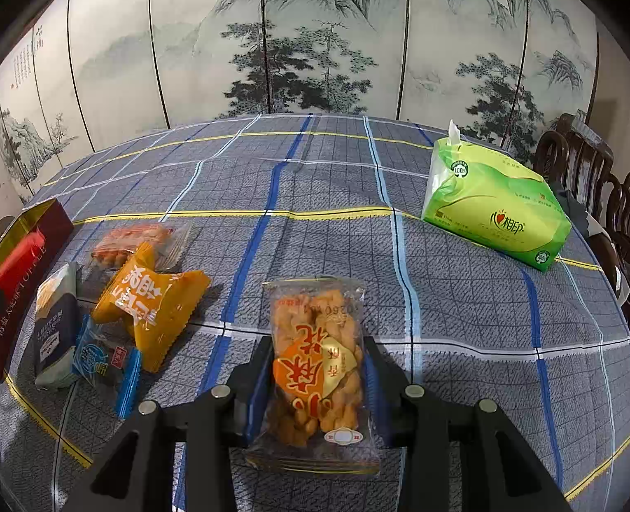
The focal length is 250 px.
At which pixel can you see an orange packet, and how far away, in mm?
[153, 305], 111 mm

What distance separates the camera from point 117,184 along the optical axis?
0.936ft

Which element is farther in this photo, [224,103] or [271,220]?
[224,103]

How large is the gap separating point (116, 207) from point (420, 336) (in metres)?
0.34

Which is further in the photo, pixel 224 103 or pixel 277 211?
pixel 224 103

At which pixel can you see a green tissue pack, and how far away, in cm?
(497, 210), 15.4 cm

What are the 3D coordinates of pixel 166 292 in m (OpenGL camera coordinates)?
(-0.080, -0.018, -0.118)

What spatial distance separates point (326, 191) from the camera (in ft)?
0.69

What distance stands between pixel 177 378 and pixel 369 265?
136 mm

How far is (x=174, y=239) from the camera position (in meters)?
0.18

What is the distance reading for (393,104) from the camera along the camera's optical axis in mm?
825

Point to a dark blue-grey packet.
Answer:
(54,333)

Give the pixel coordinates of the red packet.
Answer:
(19,255)

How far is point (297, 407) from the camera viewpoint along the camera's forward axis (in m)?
0.08

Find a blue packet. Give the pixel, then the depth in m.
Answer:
(108, 362), 0.095 m

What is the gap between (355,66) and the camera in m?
0.72

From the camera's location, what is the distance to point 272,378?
0.09 m

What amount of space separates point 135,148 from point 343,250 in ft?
1.72

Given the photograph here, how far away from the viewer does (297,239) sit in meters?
0.18

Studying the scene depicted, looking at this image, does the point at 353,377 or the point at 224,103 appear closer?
the point at 353,377

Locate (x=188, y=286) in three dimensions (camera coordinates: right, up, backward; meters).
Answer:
(-0.072, -0.016, -0.131)

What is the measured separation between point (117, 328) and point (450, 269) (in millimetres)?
229
